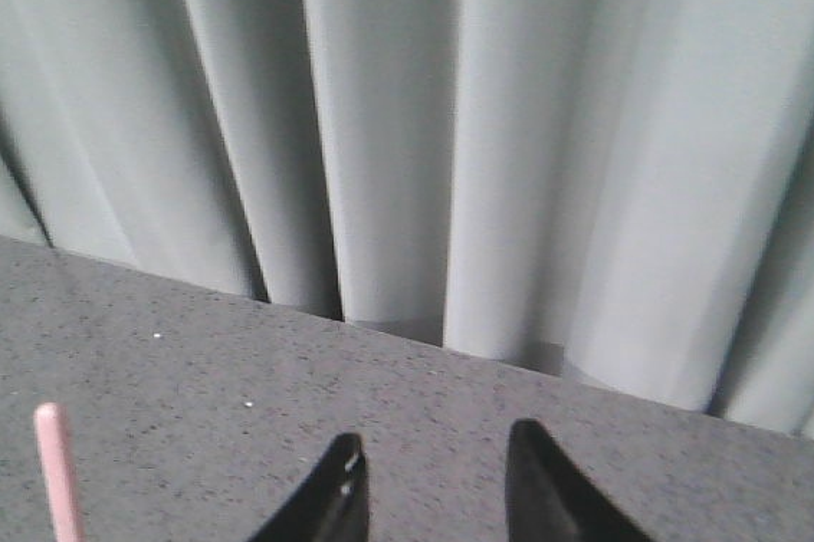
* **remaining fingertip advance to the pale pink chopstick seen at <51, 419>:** 8 cm
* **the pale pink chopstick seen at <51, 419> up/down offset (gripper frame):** 4 cm down
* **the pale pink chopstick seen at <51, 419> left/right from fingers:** 11 cm to the left
